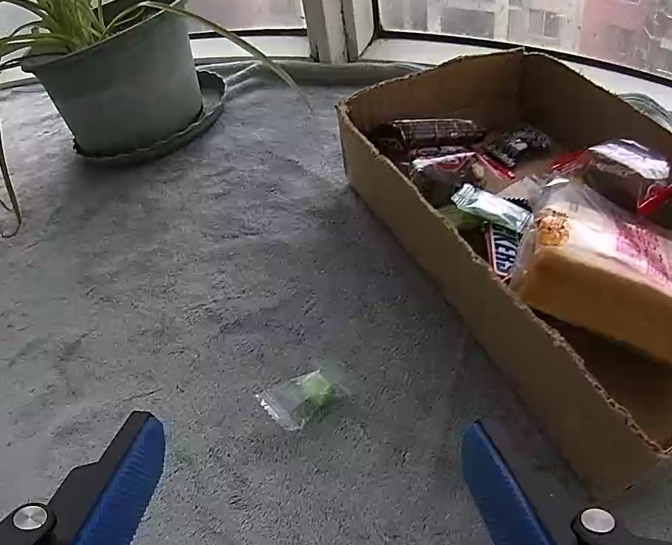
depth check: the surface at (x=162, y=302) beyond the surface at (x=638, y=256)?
Yes
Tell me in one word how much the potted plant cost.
Unknown
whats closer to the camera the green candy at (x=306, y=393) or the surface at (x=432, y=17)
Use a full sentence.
Between the surface at (x=432, y=17) and the green candy at (x=306, y=393), the nearer to the camera turns out to be the green candy at (x=306, y=393).
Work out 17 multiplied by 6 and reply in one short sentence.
17 multiplied by 6 is 102.
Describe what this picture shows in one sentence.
A gripper's two blue-padded fingers reach over a grey cloth where a small clear wrapper with something green inside lies near a cardboard box of packaged snacks and a potted plant by a window.
